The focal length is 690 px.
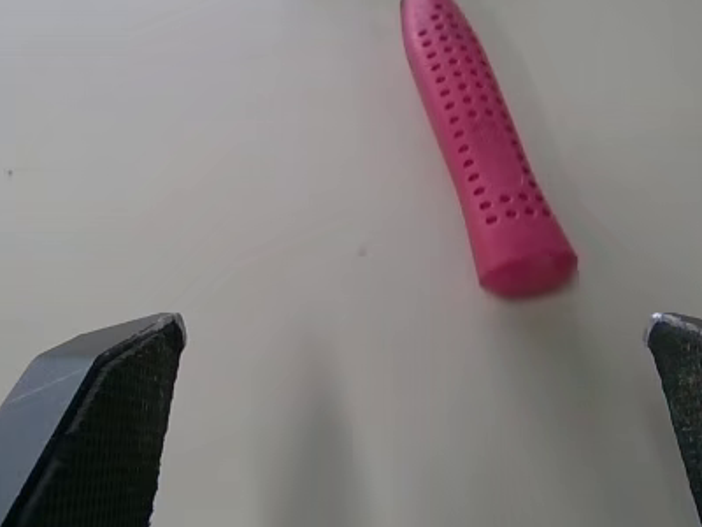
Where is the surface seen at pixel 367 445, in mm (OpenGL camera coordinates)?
(3, -37, -139)

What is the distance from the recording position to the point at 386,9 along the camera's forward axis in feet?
0.693

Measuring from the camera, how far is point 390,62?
0.199 metres

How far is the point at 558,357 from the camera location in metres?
0.150

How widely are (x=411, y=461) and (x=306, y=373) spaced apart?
0.029 metres

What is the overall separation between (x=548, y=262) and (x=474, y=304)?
0.062 feet

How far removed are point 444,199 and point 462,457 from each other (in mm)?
66

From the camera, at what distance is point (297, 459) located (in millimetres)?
137

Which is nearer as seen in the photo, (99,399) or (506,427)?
(99,399)

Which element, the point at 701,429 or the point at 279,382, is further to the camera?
the point at 279,382

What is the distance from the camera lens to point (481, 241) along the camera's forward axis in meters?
0.157

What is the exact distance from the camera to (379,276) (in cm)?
16.2

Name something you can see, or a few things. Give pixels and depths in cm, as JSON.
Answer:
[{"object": "hammer", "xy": [467, 127], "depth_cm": 17.1}]

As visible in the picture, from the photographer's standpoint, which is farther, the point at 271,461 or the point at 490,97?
the point at 490,97

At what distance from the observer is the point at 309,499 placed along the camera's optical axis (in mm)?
133

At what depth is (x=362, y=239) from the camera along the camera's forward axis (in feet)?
0.550

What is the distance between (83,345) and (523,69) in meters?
0.156

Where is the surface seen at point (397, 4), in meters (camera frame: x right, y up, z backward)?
(0.014, 0.079, -0.212)
